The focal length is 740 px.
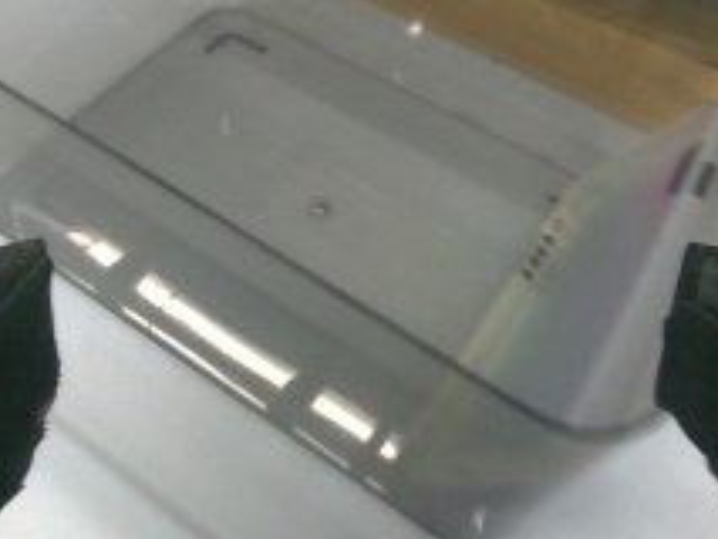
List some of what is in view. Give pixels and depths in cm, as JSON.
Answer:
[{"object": "box", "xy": [328, 193], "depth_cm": 29.4}, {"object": "flat phone-like slab", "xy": [611, 257], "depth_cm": 29.4}]

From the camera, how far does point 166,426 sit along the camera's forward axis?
233mm

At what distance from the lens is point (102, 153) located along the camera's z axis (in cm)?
16.8

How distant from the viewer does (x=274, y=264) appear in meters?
0.159

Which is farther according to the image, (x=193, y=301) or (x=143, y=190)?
(x=193, y=301)

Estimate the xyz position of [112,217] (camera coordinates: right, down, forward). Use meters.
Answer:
(-0.066, -0.014, 0.191)

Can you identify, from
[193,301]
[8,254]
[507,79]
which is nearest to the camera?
[8,254]

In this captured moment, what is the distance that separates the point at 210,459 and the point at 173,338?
0.041 m

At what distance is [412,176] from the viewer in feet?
1.001

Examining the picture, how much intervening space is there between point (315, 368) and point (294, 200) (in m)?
0.117

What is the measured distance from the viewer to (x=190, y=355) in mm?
242

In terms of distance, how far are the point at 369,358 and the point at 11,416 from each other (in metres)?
0.098

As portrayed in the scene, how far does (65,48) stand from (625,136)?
22.7cm

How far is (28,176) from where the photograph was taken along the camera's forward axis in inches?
8.09

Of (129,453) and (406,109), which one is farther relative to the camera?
(406,109)

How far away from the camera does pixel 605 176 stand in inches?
12.52

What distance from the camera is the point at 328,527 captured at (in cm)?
22.4

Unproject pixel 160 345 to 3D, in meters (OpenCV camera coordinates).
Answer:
(-0.068, 0.026, 0.247)
